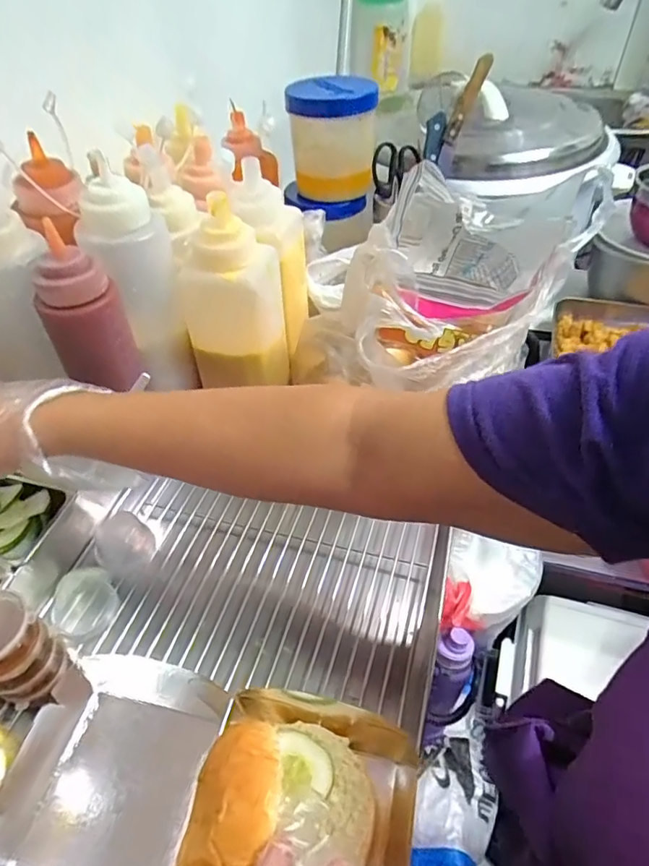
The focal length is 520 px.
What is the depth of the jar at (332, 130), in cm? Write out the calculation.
Edge pixels: (332, 75), (332, 202)
Actual size: about 17.1 cm
Apparent size = 202 - 75 = 127 px
Distance = focal length * actual size / apparent size = 520 * 17.1 / 127 = 70.0 cm
